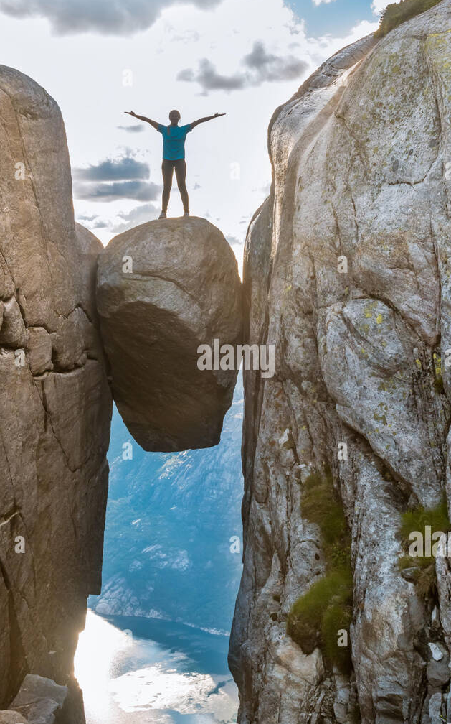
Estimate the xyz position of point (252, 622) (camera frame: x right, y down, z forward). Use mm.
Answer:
(891, 8494, 22994)

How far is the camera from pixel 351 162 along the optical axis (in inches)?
824

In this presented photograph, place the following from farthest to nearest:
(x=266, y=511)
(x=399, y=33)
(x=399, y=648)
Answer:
(x=266, y=511) → (x=399, y=33) → (x=399, y=648)

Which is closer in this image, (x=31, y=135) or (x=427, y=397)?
(x=427, y=397)

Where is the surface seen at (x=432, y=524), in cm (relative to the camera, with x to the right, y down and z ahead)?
(477, 374, 1623)

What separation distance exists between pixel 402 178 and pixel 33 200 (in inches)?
456

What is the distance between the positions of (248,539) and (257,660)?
5.66m

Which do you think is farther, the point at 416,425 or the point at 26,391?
the point at 26,391

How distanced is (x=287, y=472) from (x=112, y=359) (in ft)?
34.4

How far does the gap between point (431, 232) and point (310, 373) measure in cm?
616

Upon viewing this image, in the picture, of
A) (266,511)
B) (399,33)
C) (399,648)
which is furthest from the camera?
(266,511)

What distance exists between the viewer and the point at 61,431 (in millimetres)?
25066

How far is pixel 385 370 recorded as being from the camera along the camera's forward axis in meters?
18.7

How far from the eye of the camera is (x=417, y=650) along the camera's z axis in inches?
608

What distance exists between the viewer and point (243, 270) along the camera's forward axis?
3120 centimetres

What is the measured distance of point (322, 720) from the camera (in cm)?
1786

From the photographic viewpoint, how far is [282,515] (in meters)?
22.7

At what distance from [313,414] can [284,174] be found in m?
9.09

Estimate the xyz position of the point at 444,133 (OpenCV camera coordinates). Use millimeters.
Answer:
(5429, -5639, 17899)

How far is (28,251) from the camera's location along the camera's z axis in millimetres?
22537

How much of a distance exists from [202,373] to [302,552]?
39.1 feet

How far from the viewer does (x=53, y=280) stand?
2451 centimetres

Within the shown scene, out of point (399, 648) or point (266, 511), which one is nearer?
point (399, 648)
